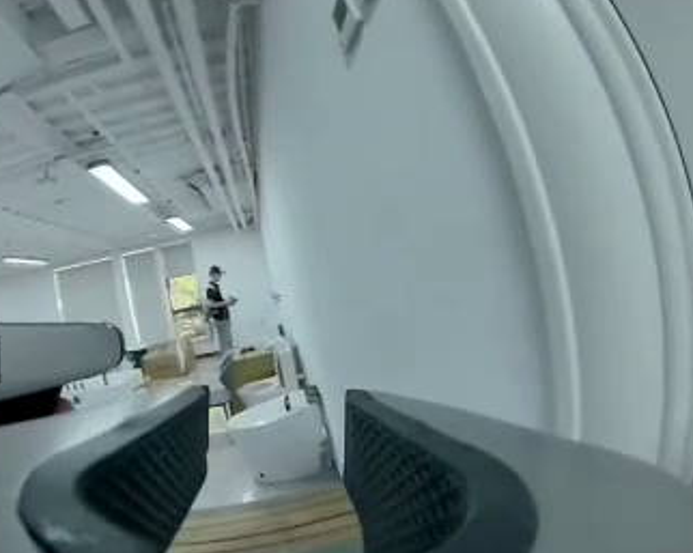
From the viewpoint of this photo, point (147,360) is 399.4cm away.
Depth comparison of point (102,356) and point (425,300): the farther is point (425,300).
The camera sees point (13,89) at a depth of 93.0cm.
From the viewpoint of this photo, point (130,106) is 178.1cm away.
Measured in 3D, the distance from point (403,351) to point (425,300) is 17.1cm.
